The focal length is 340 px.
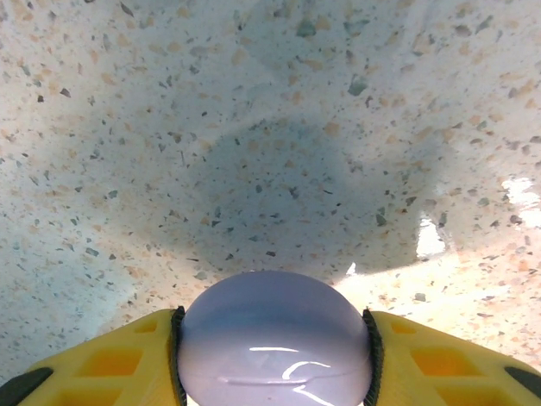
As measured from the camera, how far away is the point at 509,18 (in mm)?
68

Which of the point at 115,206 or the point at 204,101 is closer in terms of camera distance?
the point at 204,101

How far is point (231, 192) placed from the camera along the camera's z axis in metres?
0.10

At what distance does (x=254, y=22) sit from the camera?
0.08 meters

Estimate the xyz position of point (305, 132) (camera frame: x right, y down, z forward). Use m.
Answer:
(0.009, -0.018, 0.086)

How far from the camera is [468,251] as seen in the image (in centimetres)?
9.5

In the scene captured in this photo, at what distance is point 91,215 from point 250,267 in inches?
2.18

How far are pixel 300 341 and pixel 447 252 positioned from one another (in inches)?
2.08

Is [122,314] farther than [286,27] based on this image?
Yes

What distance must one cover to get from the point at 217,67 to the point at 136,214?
0.176ft

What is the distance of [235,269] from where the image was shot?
11.2 cm

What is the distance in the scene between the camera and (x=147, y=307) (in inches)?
5.07

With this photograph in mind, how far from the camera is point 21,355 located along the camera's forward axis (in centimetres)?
16.2

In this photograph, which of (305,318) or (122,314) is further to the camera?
(122,314)

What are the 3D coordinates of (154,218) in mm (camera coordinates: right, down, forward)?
(-37, 5, 107)

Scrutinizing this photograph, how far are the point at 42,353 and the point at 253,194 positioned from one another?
14.0 centimetres

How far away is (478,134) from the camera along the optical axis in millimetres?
79
